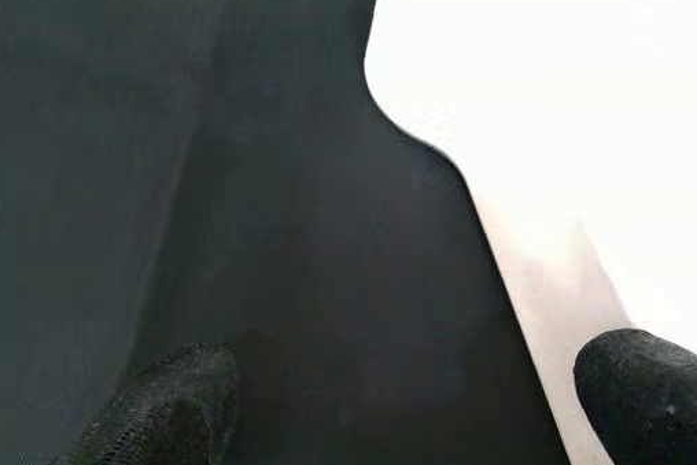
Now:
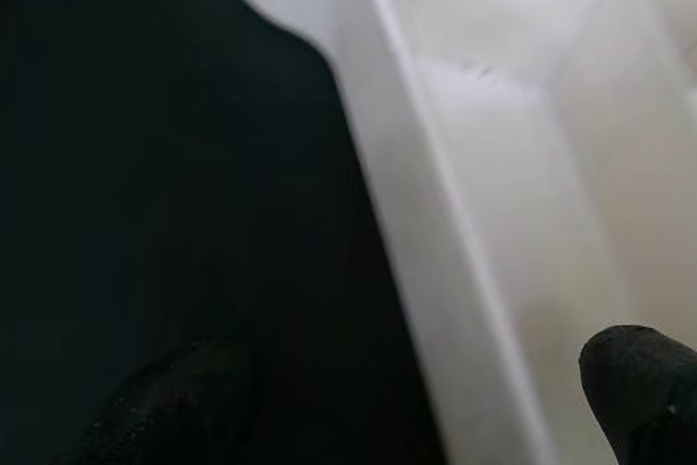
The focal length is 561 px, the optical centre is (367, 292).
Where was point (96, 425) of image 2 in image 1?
on the gripper
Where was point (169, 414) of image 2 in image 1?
on the gripper
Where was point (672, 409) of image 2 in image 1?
on the gripper
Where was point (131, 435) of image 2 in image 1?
on the gripper
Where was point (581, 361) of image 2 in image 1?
on the gripper
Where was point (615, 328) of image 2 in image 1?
on the gripper
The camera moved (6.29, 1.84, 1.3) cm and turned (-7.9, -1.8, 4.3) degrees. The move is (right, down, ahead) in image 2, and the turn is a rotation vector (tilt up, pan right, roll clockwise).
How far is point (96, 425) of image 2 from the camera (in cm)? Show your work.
In image 1: it moves with the camera, so can't triangulate
Depth: about 6.4 cm
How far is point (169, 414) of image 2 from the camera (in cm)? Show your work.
In image 1: it moves with the camera, so can't triangulate
Depth: about 6.7 cm
